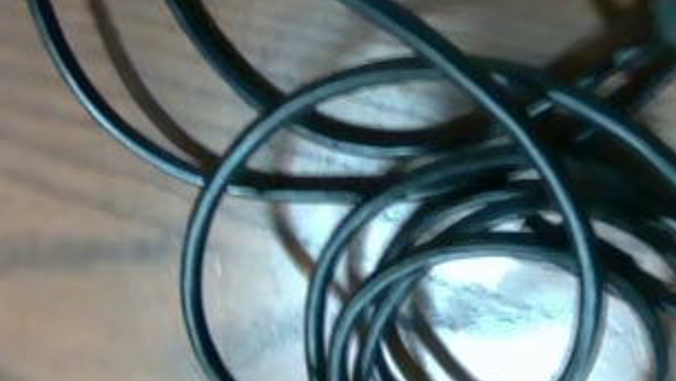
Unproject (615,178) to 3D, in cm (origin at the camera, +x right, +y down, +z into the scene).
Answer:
(5.7, -0.3, 14.2)

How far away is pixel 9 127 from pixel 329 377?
10.0 centimetres

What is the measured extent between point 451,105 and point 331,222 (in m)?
0.041

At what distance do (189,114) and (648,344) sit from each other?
0.119 metres

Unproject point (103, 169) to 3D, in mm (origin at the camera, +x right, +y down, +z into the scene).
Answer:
(-56, -5, 190)

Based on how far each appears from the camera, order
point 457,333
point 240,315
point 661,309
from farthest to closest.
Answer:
point 240,315
point 457,333
point 661,309

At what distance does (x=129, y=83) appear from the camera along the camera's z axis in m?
0.179

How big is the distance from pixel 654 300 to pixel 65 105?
0.145 metres

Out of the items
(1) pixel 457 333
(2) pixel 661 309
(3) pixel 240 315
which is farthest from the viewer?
(3) pixel 240 315

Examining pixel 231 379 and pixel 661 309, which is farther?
pixel 231 379

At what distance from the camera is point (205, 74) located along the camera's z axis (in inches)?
6.74

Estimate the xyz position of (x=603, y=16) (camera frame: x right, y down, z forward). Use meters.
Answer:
(0.052, -0.034, 0.136)

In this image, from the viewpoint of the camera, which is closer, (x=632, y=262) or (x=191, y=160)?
(x=632, y=262)

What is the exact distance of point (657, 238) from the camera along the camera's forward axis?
0.472 ft

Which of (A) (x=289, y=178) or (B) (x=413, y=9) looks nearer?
(B) (x=413, y=9)

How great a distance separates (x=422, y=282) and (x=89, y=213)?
8.7 cm

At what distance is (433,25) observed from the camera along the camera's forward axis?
14.9cm

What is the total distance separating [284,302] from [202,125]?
0.155 ft

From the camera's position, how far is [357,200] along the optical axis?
0.167 metres

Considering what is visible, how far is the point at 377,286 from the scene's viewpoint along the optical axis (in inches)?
6.42

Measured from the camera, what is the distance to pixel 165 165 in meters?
0.180

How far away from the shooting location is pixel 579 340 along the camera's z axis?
0.146 m

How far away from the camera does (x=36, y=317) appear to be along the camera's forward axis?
215mm
